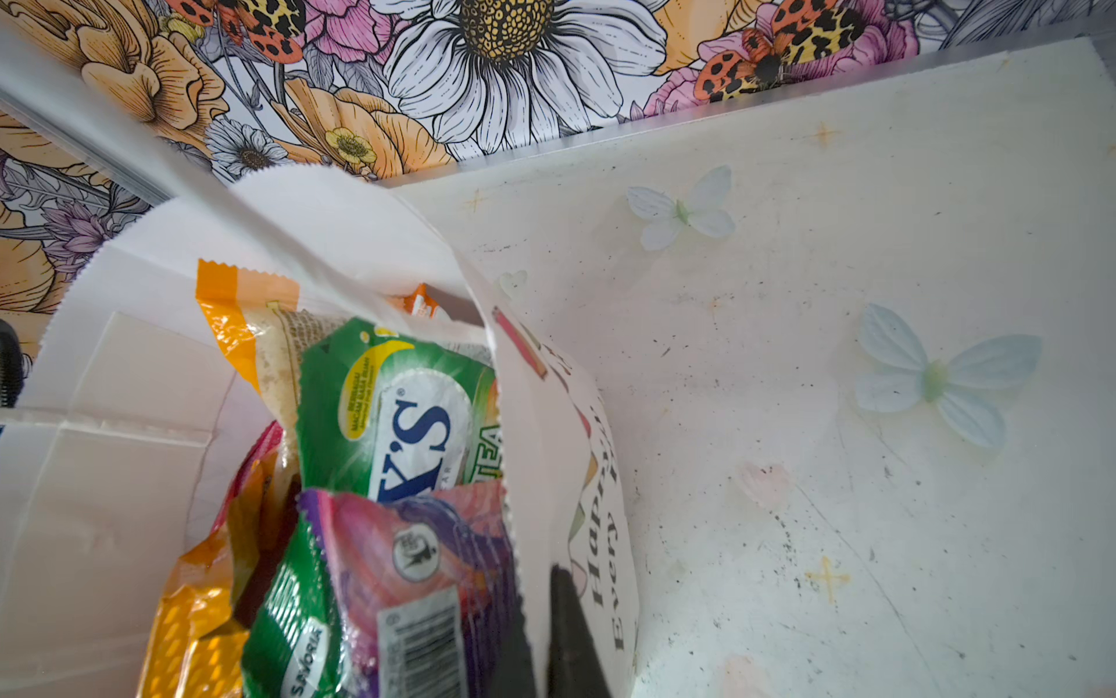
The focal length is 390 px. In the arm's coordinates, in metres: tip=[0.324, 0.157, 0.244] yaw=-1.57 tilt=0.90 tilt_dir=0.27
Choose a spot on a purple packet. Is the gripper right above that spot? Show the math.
Purple packet: pixel (418, 544)
Spot straight below the gripper: (590, 575)
Offset right in the picture ≈ -0.024 m
Offset up in the picture ≈ 0.010 m
Picture right, in the arm's axes = (cos(yaw), sin(yaw)) = (cos(-1.57), sin(-1.57)) = (0.001, -1.000)
Picture up, in the arm's axes = (-sin(yaw), cos(yaw)) = (1.000, 0.001)
Move = offset right × picture right + offset up × picture up = -0.024 × (0.001, -1.000) + 0.010 × (1.000, 0.001) = (0.010, 0.024) m
Goal = tip + move = (0.324, 0.157) + (0.010, 0.024) = (0.334, 0.181) m
Length of the move = √(0.010² + 0.024²) = 0.026 m
Lined up (within 0.02 m)? 0.026 ≥ 0.02, so no
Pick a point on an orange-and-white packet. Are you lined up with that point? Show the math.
Orange-and-white packet: pixel (247, 314)
Spot straight below the gripper: (590, 575)
Offset right in the picture ≈ -0.101 m
Offset up in the picture ≈ 0.079 m
Picture right, in the arm's axes = (cos(yaw), sin(yaw)) = (cos(-1.57), sin(-1.57)) = (0.001, -1.000)
Picture up, in the arm's axes = (-sin(yaw), cos(yaw)) = (1.000, 0.001)
Move = offset right × picture right + offset up × picture up = -0.101 × (0.001, -1.000) + 0.079 × (1.000, 0.001) = (0.079, 0.101) m
Goal = tip + move = (0.324, 0.157) + (0.079, 0.101) = (0.403, 0.258) m
Length of the move = √(0.079² + 0.101²) = 0.128 m
Lined up (within 0.02 m)? 0.128 ≥ 0.02, so no
